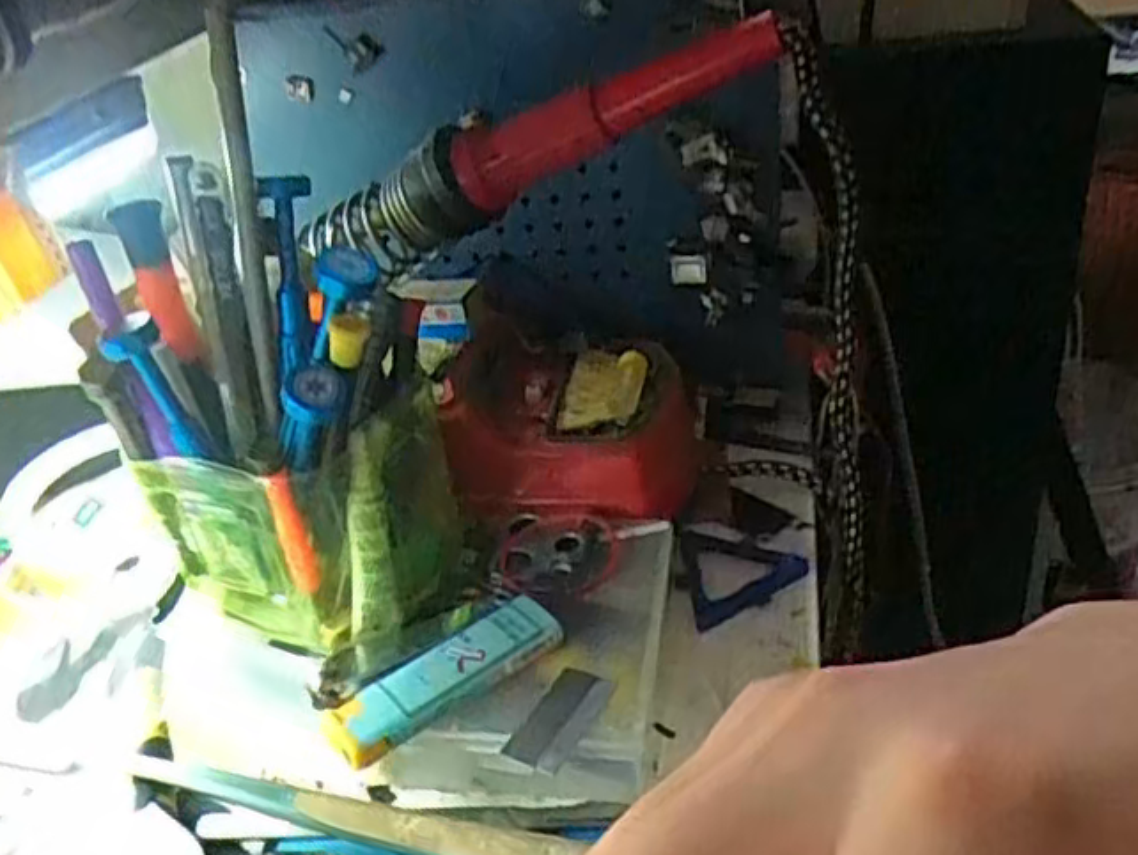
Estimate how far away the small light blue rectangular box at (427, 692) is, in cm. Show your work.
Endpoints: (332, 747), (549, 612)
Real size ≈ 7.8 cm
Apparent size = sqrt((549 - 332)^2 + (747 - 612)^2) = 256 px
Focal length ≈ 1020 px
Distance = focal length * real size / apparent size = 1020 * 7.8 / 256 = 31.1 cm
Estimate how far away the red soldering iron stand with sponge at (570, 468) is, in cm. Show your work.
Endpoints: (439, 418), (696, 418)
Real size ≈ 10.3 cm
Apparent size = 696 - 439 = 257 px
Distance = focal length * real size / apparent size = 1020 * 10.3 / 257 = 40.9 cm
